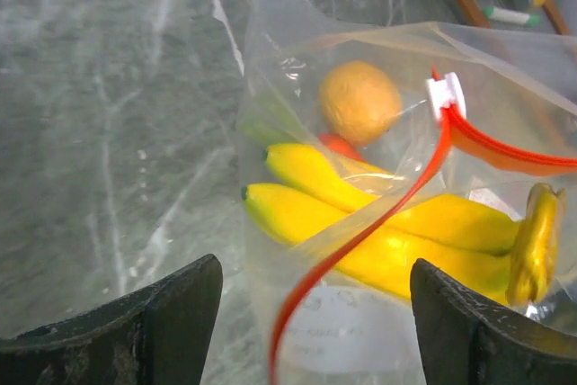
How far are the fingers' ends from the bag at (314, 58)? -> 26.4 cm
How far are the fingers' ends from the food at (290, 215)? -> 7.6 cm
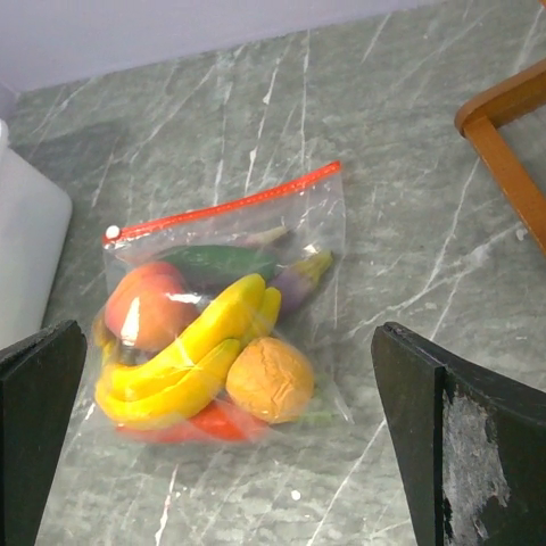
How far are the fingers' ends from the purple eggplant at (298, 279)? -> 28.7 cm
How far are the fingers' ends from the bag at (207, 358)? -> 21.4 cm
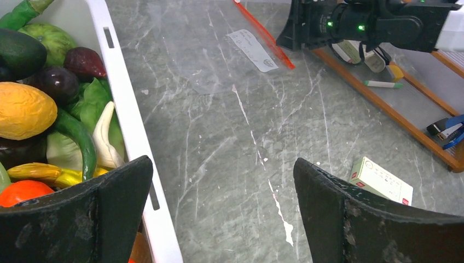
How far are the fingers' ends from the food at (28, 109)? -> 20.8 cm
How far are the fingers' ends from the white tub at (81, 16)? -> 33.9 cm
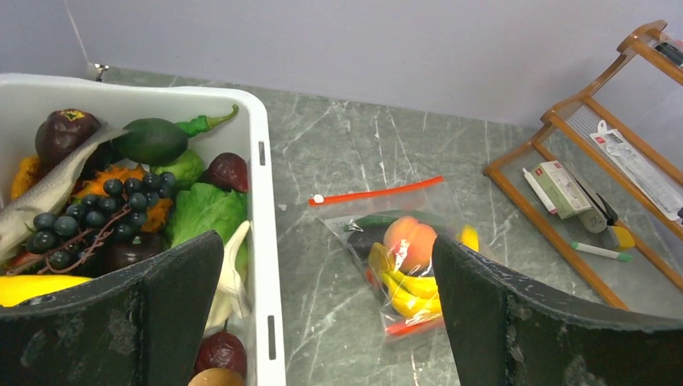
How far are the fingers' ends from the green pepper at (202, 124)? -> 36.9 cm
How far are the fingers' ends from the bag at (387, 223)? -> 35.8 cm
